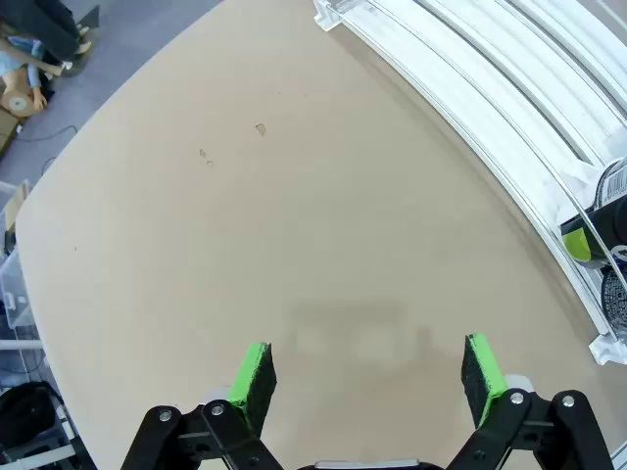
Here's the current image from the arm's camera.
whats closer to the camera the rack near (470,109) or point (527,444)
Point (527,444).
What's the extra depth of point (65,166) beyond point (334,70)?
~0.076 meters.
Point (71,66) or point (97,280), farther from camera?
Point (71,66).
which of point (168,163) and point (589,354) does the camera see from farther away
Point (168,163).
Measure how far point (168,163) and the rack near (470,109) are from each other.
~0.269 meters.
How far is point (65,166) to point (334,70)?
~0.343 meters.
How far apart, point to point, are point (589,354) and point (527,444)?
~0.181 meters.
